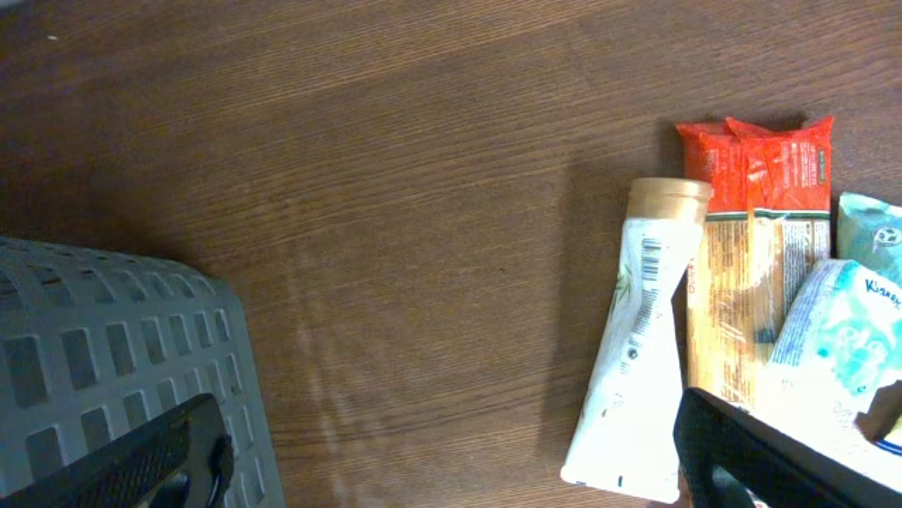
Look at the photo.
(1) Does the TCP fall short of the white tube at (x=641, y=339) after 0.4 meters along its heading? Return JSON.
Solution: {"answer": false}
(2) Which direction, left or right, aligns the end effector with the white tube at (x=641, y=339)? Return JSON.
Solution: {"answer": "right"}
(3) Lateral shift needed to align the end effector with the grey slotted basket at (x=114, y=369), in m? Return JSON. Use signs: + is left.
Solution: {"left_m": 0.156}
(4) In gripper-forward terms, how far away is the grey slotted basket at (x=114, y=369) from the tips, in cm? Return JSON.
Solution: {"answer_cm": 9.4}
